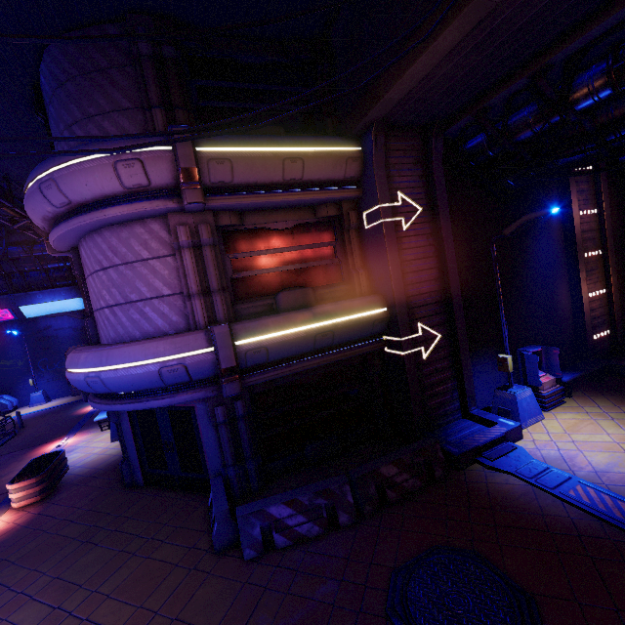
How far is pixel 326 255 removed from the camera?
391 inches

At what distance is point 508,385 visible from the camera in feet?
33.0

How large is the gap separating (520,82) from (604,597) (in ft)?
32.8

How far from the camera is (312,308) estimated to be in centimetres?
870

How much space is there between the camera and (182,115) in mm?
7766

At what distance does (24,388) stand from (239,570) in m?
28.7

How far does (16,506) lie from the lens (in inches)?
388

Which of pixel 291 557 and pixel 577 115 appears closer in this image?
pixel 291 557

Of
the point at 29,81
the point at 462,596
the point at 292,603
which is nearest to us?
the point at 462,596

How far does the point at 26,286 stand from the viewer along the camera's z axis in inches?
955

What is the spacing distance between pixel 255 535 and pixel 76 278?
24582mm

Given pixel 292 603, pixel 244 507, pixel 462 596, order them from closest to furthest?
pixel 462 596 < pixel 292 603 < pixel 244 507

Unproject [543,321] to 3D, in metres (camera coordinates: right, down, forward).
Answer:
(8.86, 0.36, 11.99)

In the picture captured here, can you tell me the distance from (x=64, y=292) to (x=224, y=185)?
2466 centimetres

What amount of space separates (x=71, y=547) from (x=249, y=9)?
567 inches

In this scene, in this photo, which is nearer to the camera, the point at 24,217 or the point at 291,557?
the point at 291,557

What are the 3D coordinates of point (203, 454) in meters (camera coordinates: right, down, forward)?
(-3.06, 3.99, 8.78)

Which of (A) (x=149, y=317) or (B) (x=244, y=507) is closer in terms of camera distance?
(B) (x=244, y=507)

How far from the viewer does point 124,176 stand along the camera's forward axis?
7.00 metres

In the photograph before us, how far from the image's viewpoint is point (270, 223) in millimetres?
9125

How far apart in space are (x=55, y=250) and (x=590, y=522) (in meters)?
14.8

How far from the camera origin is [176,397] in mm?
7637

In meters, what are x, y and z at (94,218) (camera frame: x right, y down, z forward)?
(-5.15, -2.22, 7.37)
